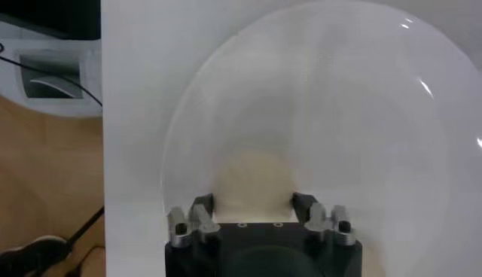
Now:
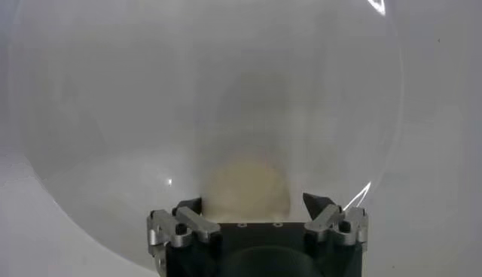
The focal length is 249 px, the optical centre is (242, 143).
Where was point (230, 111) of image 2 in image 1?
[331, 191]
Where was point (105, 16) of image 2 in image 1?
[237, 110]
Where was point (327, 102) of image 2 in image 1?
[423, 188]
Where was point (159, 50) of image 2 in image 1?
[275, 136]
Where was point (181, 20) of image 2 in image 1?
[297, 113]
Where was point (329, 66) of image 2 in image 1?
[428, 155]
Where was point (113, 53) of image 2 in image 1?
[238, 139]
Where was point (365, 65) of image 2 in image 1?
[466, 156]
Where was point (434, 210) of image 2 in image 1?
out of view
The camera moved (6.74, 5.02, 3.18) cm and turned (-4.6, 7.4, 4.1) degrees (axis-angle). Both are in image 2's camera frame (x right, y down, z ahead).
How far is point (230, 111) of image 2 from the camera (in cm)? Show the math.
In image 1: (331, 191)
Lens distortion: small
With the camera's turn undone = (331, 191) rotated by (4.6, -7.4, -4.1) degrees = (298, 164)
Disparity in x = 298 - 230 = 68 px
Pixels from centre = 298 - 242 = 56 px
Depth = (focal length * move right - pixels from centre * move ahead) / disparity = (249 * 6.74 - 56 * 3.18) / 68 = (1678.26 - 178.08) / 68 = 1500.18 / 68 = 22.1 cm
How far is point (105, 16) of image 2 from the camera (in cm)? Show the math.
In image 1: (237, 110)
Lens distortion: small
With the camera's turn undone = (237, 110) rotated by (4.6, -7.4, -4.1) degrees = (201, 90)
Disparity in x = 201 - 105 = 96 px
Pixels from centre = 201 - 242 = -41 px
Depth = (focal length * move right - pixels from centre * move ahead) / disparity = (249 * 6.74 - (-41) * 3.18) / 96 = (1678.26 - (-130.38)) / 96 = 1808.64 / 96 = 18.8 cm
